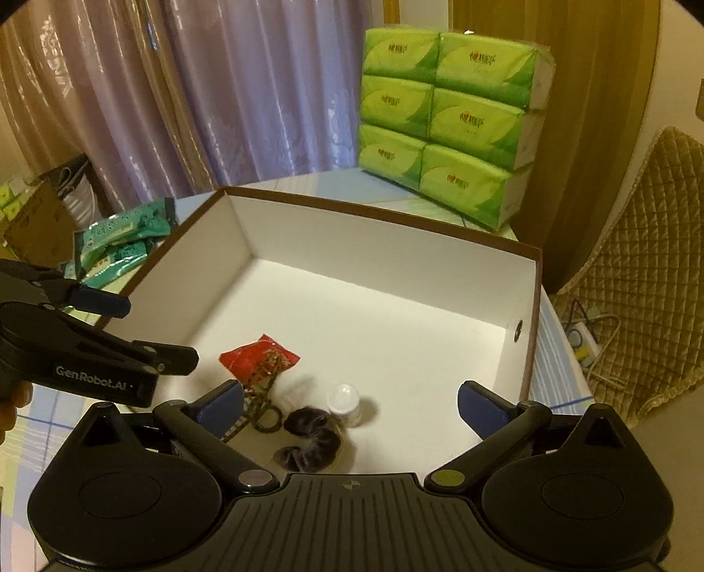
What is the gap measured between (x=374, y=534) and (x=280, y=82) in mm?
1383

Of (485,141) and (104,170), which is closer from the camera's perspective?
(485,141)

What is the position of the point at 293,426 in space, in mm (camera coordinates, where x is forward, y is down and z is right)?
(260, 100, -47)

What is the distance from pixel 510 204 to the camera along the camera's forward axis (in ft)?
1.278

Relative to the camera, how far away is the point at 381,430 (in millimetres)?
277

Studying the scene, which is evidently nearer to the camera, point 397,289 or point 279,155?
point 397,289

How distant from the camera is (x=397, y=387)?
0.301m

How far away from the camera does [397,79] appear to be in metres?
0.381

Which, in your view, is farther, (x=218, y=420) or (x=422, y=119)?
(x=422, y=119)

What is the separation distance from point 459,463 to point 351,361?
26.3 centimetres

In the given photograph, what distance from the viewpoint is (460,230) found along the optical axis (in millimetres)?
259

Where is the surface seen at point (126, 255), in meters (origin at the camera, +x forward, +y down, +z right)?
(0.447, -0.084, -0.368)

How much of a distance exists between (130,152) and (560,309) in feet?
5.614

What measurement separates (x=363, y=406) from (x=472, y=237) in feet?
0.581

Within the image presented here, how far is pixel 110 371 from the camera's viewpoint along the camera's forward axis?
4.71 inches

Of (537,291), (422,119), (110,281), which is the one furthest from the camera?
(110,281)

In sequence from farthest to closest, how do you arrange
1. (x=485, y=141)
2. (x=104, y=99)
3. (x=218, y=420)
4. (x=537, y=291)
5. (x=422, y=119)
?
(x=104, y=99)
(x=422, y=119)
(x=485, y=141)
(x=537, y=291)
(x=218, y=420)

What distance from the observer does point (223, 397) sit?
0.333ft

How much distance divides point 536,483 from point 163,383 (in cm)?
37.4

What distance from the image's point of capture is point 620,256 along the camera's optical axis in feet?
1.832

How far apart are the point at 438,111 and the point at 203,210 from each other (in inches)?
12.52

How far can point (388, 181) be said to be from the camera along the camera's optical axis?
51.0 cm

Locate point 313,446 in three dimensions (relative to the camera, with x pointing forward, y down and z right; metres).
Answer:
(0.238, 0.108, -0.029)
